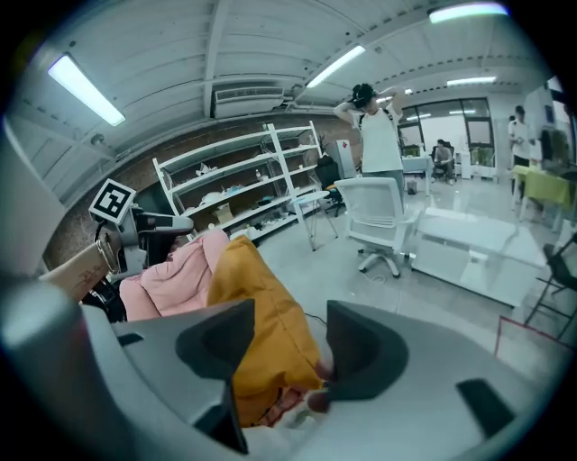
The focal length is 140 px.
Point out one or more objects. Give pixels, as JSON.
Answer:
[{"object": "cushion", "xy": [261, 332]}]

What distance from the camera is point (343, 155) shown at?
10.302 ft

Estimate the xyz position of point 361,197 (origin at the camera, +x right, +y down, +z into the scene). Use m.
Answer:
(0.499, -0.251, 0.869)

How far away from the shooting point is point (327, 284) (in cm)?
120.2

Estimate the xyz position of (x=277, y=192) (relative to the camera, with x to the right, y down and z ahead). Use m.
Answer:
(-0.296, -0.950, 3.040)

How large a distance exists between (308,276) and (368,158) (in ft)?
4.170

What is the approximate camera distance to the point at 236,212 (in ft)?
8.868

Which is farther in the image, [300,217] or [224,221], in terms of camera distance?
[300,217]

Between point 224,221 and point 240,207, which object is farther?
point 240,207

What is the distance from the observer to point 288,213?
287.0 cm

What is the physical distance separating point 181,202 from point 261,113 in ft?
8.106

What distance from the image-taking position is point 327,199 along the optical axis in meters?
3.164

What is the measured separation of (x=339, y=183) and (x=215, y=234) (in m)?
0.854

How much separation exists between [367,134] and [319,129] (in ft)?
10.449

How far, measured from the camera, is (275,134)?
215.5 cm

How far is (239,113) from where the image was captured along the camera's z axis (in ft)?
7.055

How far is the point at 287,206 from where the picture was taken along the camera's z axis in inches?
127.79

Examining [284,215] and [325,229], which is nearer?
[325,229]
